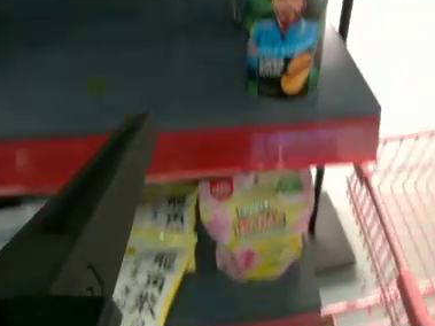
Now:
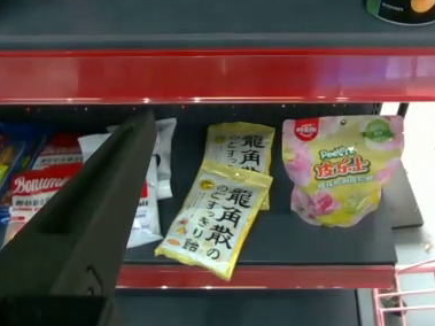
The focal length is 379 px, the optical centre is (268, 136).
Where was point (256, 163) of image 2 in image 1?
[181, 223]
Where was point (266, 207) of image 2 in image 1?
[192, 268]
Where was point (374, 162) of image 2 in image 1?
[289, 214]
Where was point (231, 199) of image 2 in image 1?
[154, 264]
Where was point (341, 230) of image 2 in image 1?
[266, 282]
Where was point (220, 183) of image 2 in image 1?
[144, 248]
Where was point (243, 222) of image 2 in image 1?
[168, 286]
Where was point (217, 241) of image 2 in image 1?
[141, 310]
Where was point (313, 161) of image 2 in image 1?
[231, 219]
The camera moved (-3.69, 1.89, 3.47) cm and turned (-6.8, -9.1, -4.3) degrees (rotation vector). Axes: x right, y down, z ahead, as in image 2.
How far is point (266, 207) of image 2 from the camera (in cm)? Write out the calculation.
Same point in image 1: (192, 268)
Lens distortion: small
Corrected for the turn = (192, 268) rotated by (6.8, 9.1, 4.3) degrees = (247, 214)
Parallax in x = 247 − 266 = -19 px
Pixels from centre = 247 − 268 = -21 px
Depth = (focal length × move right − pixels from centre × move ahead) / parallax = (379 × (-3.69) − (-21) × 3.47) / (-19) = (-1398.51 − (-72.87)) / (-19) = -1325.64 / (-19) = 69.8 cm
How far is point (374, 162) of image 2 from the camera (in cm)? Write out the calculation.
Same point in image 1: (289, 214)
Lens distortion: small
Corrected for the turn = (289, 214) rotated by (6.8, 9.1, 4.3) degrees = (345, 173)
Parallax in x = 345 − 374 = -29 px
Pixels from centre = 345 − 268 = 77 px
Depth = (focal length × move right − pixels from centre × move ahead) / parallax = (379 × (-3.69) − 77 × 3.47) / (-29) = (-1398.51 − 267.19) / (-29) = -1665.7 / (-29) = 57.4 cm
